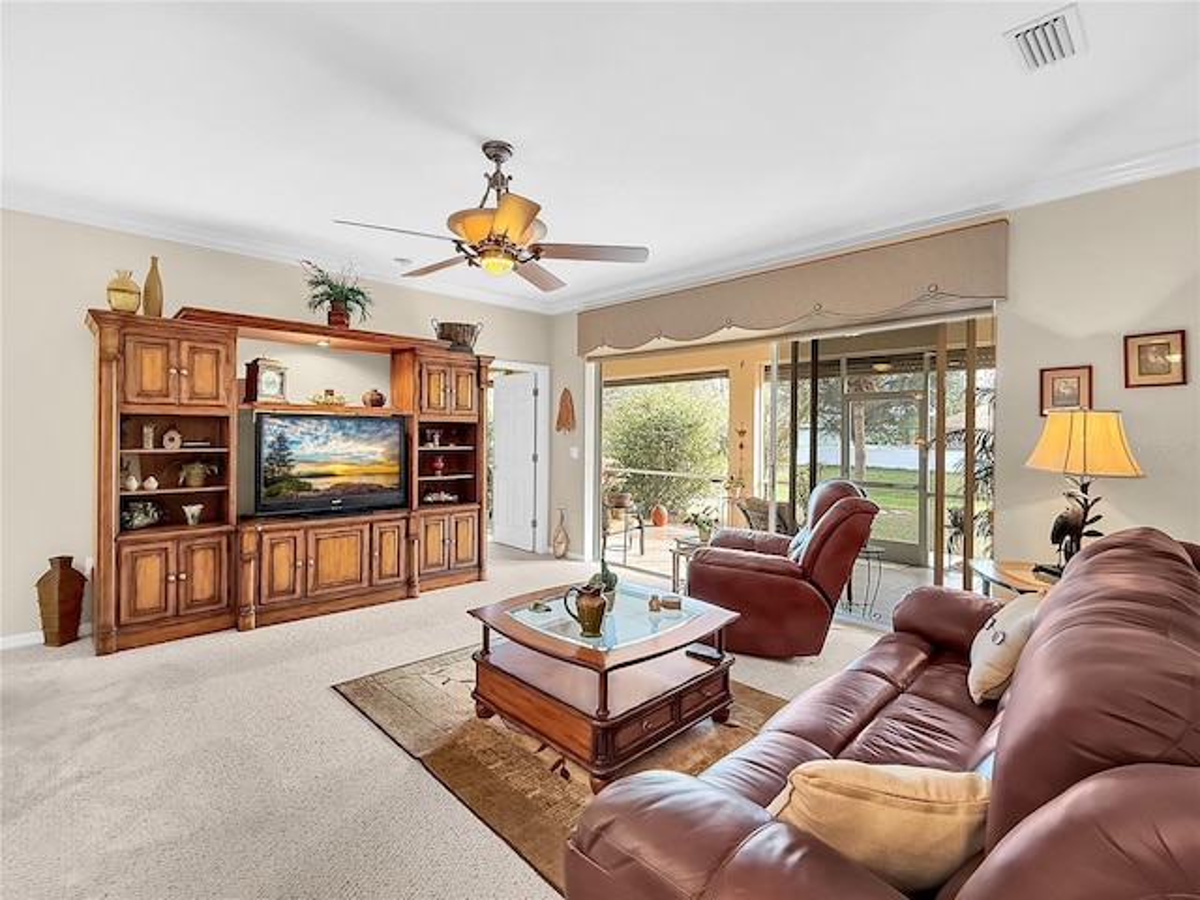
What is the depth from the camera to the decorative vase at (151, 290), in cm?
380.3
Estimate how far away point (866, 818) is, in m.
0.99
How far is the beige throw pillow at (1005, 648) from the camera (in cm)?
191.0
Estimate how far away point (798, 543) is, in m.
3.75
